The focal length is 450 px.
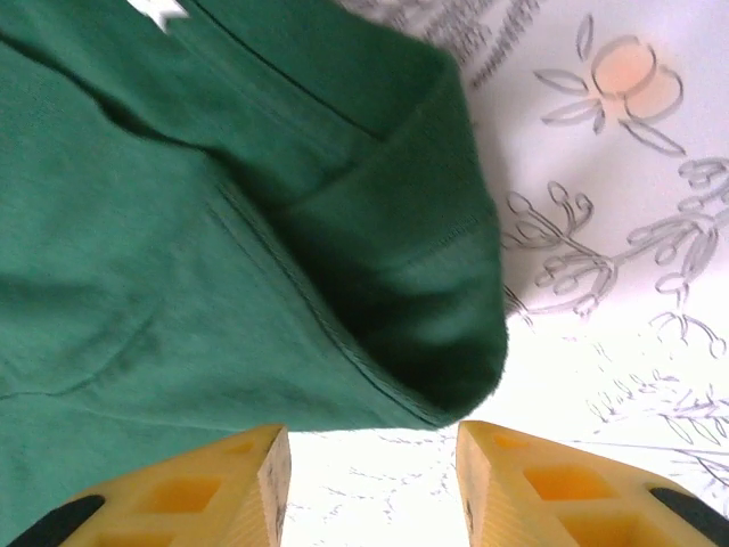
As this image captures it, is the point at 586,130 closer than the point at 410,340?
Yes

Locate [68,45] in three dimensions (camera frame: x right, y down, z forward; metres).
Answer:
(-0.082, -0.062, 0.120)

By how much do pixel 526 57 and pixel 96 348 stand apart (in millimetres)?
165

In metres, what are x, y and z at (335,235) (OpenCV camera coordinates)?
(-0.008, -0.010, 0.113)

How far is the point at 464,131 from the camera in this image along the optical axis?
97 mm

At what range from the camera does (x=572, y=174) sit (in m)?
0.096

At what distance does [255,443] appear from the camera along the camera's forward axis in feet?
0.261

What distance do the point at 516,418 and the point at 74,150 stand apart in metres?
0.156

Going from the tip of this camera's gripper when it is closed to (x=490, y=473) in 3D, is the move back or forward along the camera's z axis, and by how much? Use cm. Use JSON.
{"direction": "back", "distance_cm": 2.3}

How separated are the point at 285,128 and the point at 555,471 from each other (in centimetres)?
9.3

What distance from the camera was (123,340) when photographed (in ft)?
0.508

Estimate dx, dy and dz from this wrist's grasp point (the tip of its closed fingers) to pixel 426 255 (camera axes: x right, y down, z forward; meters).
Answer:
(0.013, -0.040, 0.014)

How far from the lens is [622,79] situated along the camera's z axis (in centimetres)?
8.6

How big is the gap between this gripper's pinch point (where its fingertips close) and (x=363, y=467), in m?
0.079

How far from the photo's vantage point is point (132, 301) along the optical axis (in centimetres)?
15.0

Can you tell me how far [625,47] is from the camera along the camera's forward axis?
83mm

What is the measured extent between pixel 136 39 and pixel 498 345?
0.401ft

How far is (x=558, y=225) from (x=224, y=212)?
0.278ft

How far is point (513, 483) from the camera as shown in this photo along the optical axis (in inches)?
2.56

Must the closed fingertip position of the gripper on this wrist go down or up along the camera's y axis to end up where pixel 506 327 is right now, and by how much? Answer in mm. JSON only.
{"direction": "up", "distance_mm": 22}

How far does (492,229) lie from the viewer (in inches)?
4.00

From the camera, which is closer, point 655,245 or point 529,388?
point 655,245

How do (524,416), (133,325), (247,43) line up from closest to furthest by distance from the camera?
(247,43)
(524,416)
(133,325)

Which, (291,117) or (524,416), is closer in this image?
(291,117)

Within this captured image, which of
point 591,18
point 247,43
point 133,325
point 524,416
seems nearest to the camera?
point 591,18

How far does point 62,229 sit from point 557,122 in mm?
156

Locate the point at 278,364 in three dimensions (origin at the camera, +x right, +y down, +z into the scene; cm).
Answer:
(-2.6, 2.7, 13.1)
